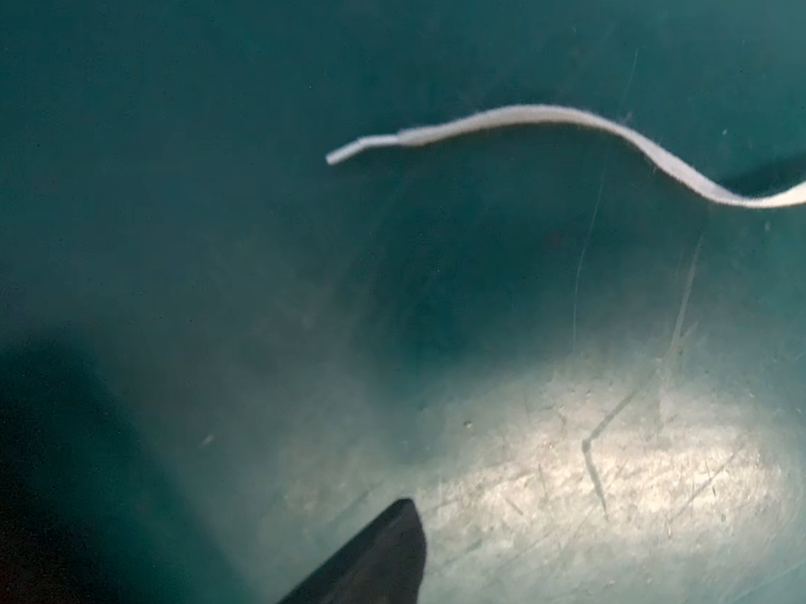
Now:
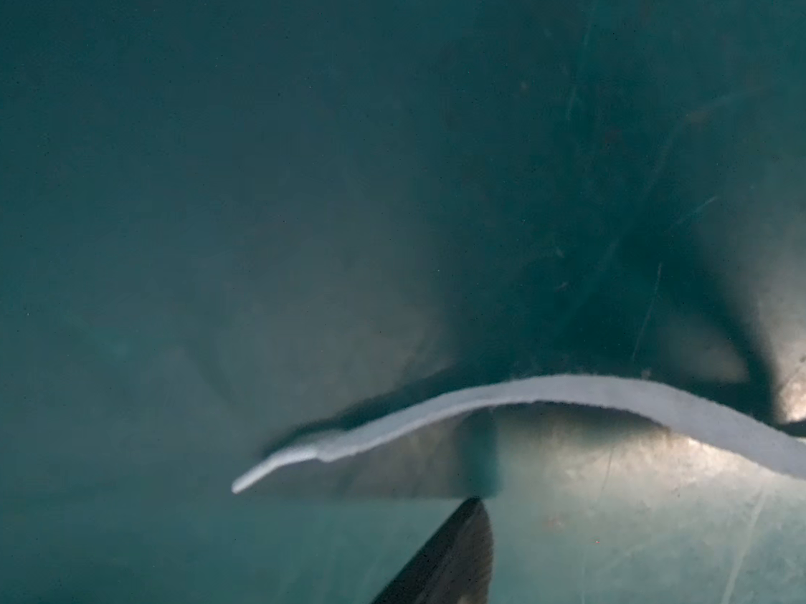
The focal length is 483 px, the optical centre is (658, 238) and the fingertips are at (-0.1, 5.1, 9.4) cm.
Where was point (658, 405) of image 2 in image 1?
[637, 139]
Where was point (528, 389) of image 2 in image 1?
[553, 113]
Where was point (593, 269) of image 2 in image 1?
[595, 45]
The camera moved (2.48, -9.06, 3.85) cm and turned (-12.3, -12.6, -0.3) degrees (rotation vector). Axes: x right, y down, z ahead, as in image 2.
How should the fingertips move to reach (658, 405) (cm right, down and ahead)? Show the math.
Same point in image 1: (637, 139)
Lens distortion: small
Without the rotation = (637, 139) rotated by (12.3, 12.6, 0.3) degrees = (748, 21)
Shift in y = 21 - 405 = -384 px
Pixels from centre = 21 - 238 = -217 px
Depth = (focal length × move down - pixels from centre × move ahead) / shift = (483 × (-9.06) - (-217) × 3.85) / (-384) = (-4375.98 - (-835.45)) / (-384) = -3540.53 / (-384) = 9.2 cm
Right of the camera ≈ 0.0 cm
Down from the camera ≈ 2.9 cm
Offset = (right, down, depth) - fingertips = (0.0, 2.9, 9.2) - (-0.1, 5.1, 9.4) = (0.1, -2.2, -0.2) cm
Would the fingertips close on that exact spot? no
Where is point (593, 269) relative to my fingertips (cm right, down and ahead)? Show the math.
Same point in image 1: (595, 45)
Lens distortion: small
Without the rotation = (595, 45) rotated by (12.3, 12.6, 0.3) degrees = (702, -88)
Shift in y = -88 - 269 = -357 px
Pixels from centre = -88 - 238 = -326 px
Depth = (focal length × move down - pixels from centre × move ahead) / shift = (483 × (-9.06) - (-326) × 3.85) / (-357) = (-4375.98 - (-1255.1)) / (-357) = -3120.88 / (-357) = 8.7 cm
Right of the camera = (x - centre x) × depth / focal length = (593 - 658) × 8.7 / 483 = -1.2 cm
Down from the camera = (y - centre y) × depth / focal length = (269 - 238) × 8.7 / 483 = 0.6 cm
Offset = (right, down, depth) - fingertips = (-1.2, 0.6, 8.7) - (-0.1, 5.1, 9.4) = (-1.1, -4.5, -0.7) cm
Would the fingertips close on that exact spot? no
